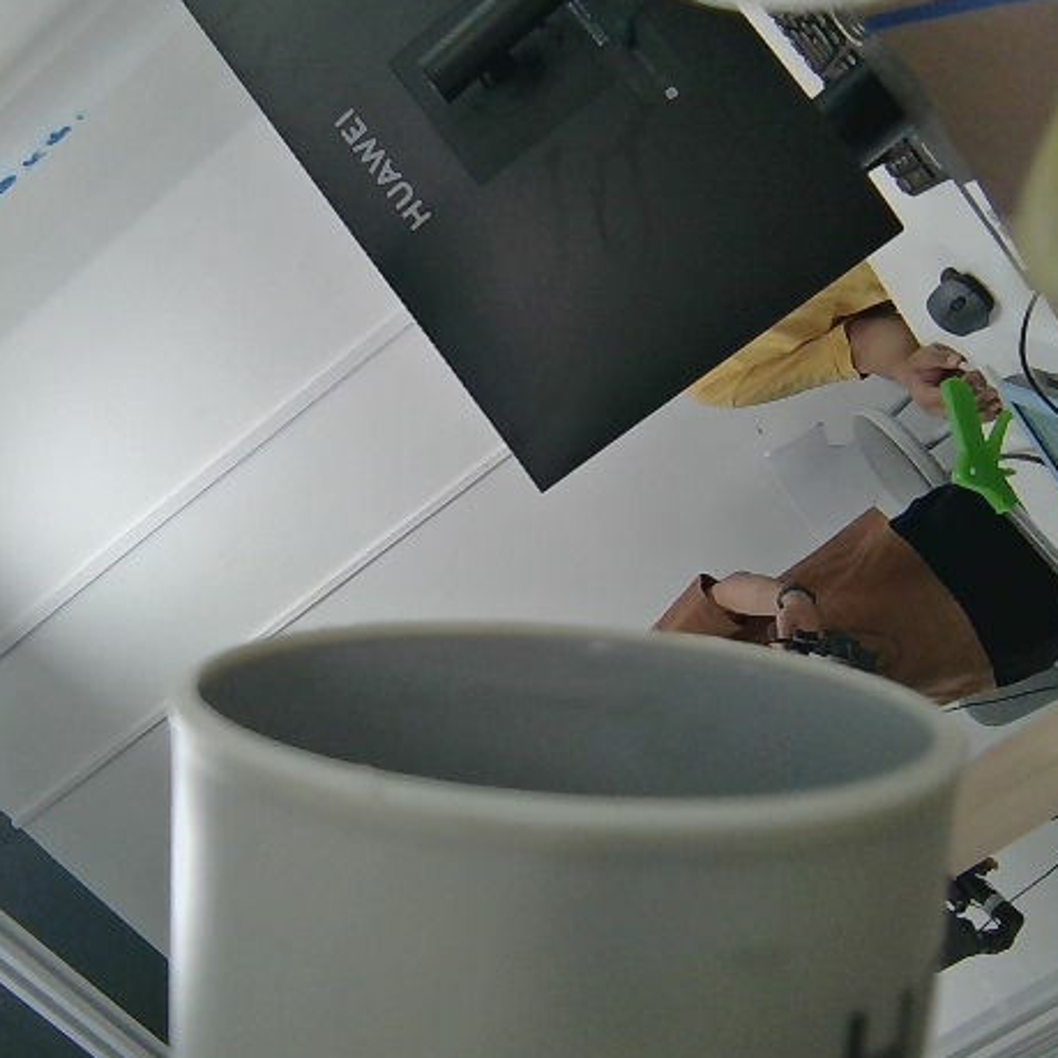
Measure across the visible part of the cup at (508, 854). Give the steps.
Physical size ~ 8.2 cm
Edge pixels: (171, 854), (948, 854)
Size in pixels = 948 - 171 = 777 px
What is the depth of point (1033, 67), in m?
0.539
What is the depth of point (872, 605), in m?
1.926
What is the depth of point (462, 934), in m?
0.089
